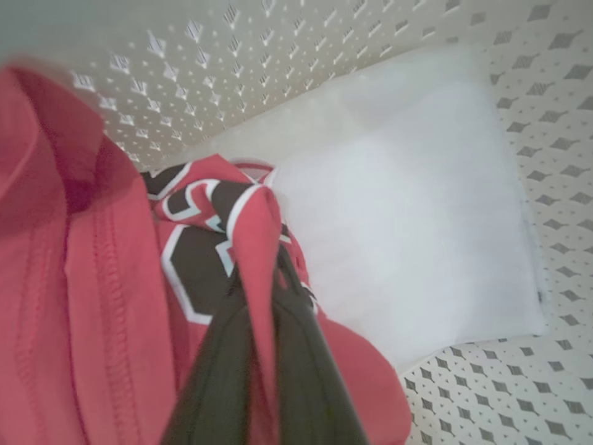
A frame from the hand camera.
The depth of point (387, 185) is 7 inches.
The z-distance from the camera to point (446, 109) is 6 inches.
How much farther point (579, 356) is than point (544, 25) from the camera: 2 inches.
